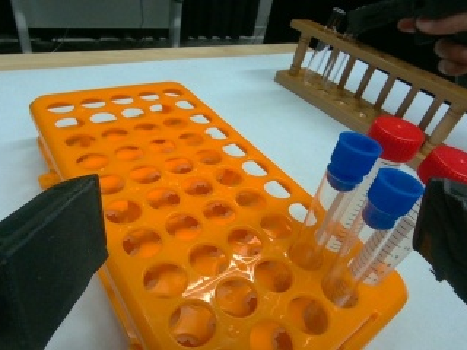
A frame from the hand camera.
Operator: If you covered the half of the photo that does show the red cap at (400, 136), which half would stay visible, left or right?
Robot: left
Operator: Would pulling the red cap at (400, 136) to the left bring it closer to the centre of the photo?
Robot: yes
